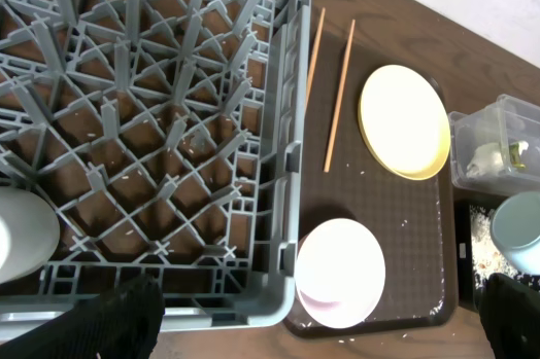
[request] Give me the side offset to the grey dish rack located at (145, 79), measured from the fingertips. No need to be exact.
[reply] left by 18 cm
[request] please estimate depth for the grey dish rack
No need to be exact.
[reply] 35 cm
